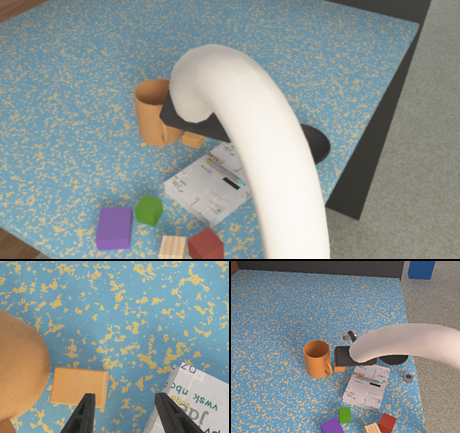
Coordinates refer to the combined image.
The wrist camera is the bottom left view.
Operator: From the fingertips, how far forward (along the gripper axis) is the block at 78,385?
Robot: 0.02 metres
Operator: Side offset from my fingertips to the block at 78,385?
Robot: left by 0.03 metres
